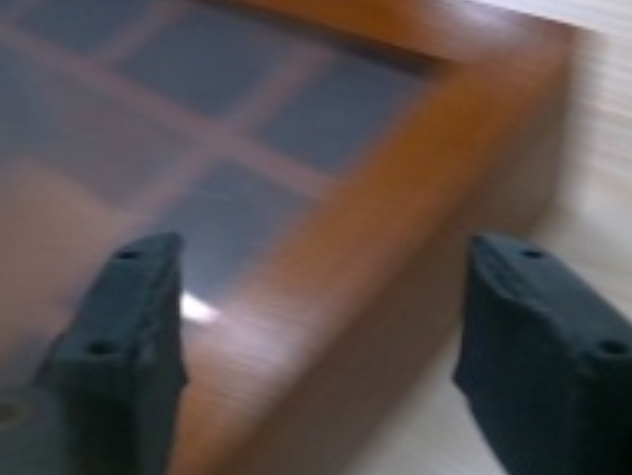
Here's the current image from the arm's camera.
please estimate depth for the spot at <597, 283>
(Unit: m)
0.204

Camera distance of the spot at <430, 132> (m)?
0.177

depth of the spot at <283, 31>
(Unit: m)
0.222

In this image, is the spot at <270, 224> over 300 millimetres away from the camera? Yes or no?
no

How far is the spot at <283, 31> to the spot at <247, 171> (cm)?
5.8

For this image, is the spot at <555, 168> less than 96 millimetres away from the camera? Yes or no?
no

